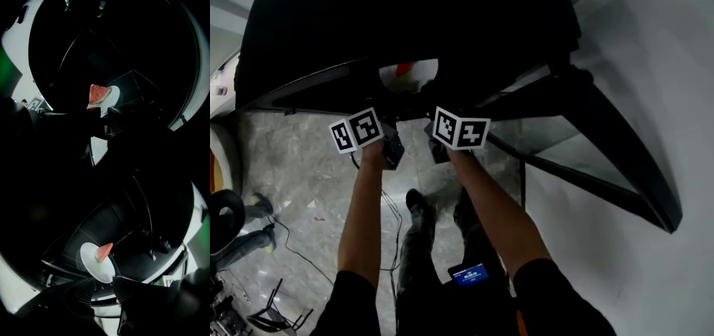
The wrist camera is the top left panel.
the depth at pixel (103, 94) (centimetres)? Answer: 18.5
